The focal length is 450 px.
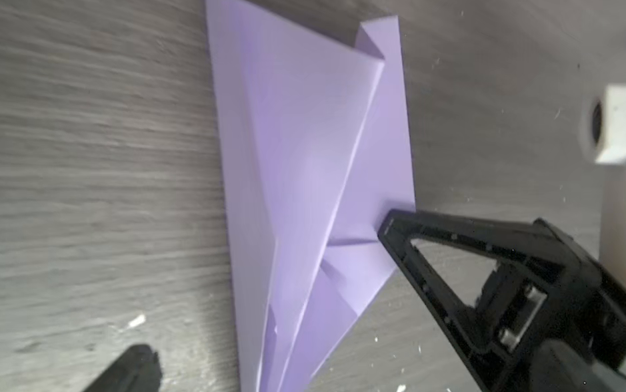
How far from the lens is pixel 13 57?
141 mm

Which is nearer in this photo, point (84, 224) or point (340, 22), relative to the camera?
point (84, 224)

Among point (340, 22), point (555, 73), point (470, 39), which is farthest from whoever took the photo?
point (555, 73)

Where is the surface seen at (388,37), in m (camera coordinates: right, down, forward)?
(0.040, -0.078, 0.222)

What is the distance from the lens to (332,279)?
227 mm

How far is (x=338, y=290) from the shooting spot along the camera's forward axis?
0.231 m

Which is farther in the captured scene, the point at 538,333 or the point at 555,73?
the point at 555,73

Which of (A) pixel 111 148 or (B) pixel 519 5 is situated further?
(B) pixel 519 5

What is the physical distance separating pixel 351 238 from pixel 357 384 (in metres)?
0.106

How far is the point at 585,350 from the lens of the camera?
178 millimetres

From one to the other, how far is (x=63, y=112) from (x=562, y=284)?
0.195m

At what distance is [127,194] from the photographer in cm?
17.4

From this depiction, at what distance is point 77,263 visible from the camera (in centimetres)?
16.9

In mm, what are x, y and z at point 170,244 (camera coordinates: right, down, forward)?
(-56, 16, 189)

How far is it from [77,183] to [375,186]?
12.6 cm

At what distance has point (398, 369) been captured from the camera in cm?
30.9

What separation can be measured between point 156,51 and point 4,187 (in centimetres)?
6.4

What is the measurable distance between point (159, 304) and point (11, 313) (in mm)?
50

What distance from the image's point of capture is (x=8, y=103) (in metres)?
0.144

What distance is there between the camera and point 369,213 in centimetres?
22.1

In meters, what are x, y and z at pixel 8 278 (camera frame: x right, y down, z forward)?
(-0.098, 0.023, 0.157)

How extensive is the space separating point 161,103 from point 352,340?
16.9 centimetres

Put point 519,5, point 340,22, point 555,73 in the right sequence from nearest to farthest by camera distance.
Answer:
point 340,22 < point 519,5 < point 555,73
